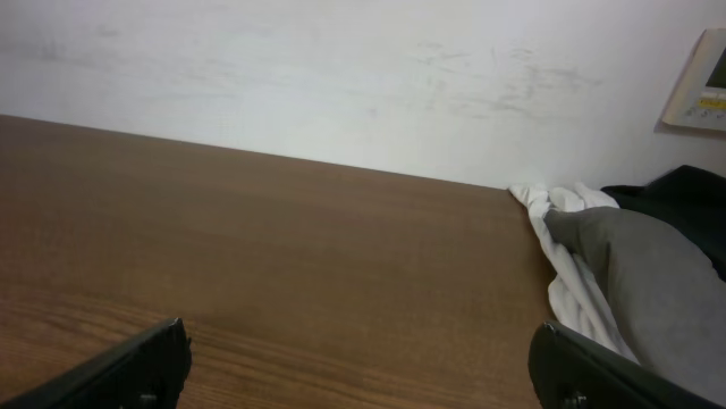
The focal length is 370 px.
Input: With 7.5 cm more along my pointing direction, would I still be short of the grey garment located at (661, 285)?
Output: yes
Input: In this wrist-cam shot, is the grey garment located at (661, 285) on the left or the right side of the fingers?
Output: right
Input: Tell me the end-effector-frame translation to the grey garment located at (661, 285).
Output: 24.7 cm to the right, then 11.5 cm down, then 17.5 cm forward
